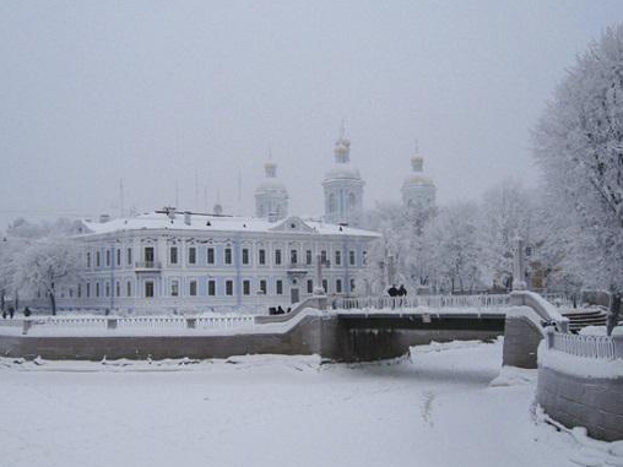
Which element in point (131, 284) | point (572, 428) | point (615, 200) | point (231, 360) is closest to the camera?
point (572, 428)

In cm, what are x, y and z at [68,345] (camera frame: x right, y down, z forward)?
(-1185, 543, 4119)

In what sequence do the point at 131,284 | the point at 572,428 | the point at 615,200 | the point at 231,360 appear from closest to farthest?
the point at 572,428, the point at 615,200, the point at 231,360, the point at 131,284

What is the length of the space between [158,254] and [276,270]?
10797mm

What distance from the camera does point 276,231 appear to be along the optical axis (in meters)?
66.7

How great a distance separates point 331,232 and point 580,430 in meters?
50.7

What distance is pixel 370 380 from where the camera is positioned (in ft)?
128

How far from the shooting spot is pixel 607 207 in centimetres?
2994

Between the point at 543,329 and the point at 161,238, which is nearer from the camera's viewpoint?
the point at 543,329

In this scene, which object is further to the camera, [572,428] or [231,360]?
[231,360]

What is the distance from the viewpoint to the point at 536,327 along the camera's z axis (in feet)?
106

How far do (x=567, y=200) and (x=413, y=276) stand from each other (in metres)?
37.8

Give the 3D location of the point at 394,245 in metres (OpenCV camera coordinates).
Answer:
(6.61, 0.98, 68.55)

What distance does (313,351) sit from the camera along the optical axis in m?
41.3

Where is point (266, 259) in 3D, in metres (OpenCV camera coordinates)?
(-3.47, 1.99, 65.93)

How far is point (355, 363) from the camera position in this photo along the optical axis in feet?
141

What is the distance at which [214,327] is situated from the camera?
41.4m

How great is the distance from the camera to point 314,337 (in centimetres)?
4140

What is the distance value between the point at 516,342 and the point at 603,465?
546 inches

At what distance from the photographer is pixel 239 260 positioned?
64.0m

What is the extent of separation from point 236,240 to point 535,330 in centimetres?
3457

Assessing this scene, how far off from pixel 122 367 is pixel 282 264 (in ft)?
91.5

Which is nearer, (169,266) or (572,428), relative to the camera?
(572,428)
